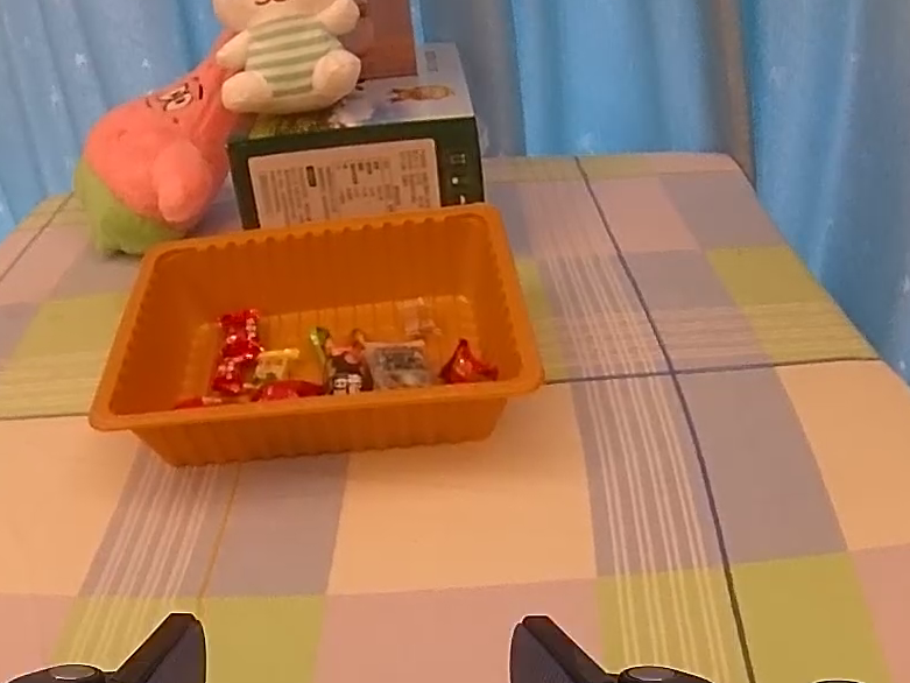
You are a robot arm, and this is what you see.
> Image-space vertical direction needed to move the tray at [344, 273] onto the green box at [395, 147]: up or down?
up
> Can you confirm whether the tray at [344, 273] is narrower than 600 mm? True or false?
true
